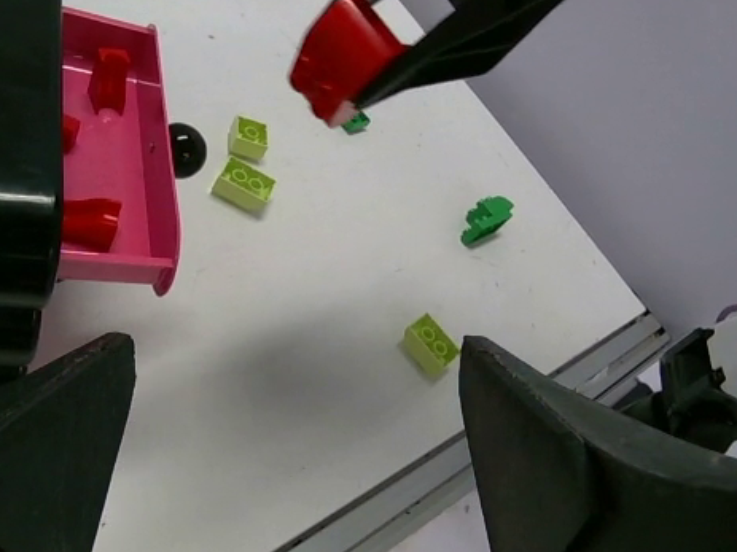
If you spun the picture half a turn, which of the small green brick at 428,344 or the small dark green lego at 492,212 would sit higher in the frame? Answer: The small green brick
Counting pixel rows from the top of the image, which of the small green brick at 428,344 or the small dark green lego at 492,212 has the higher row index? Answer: The small green brick
